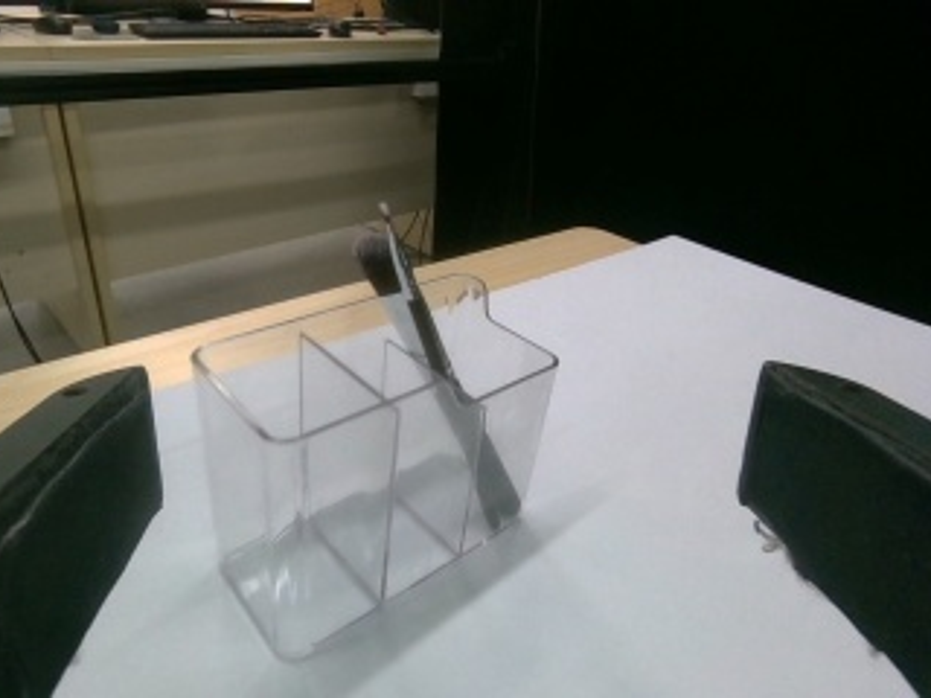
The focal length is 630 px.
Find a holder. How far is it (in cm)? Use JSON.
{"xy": [370, 458], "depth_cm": 19.8}
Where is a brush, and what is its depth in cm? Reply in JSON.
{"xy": [379, 248], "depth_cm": 23.2}
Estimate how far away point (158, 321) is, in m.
1.64
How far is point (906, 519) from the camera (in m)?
0.07
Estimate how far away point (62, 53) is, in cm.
111.4
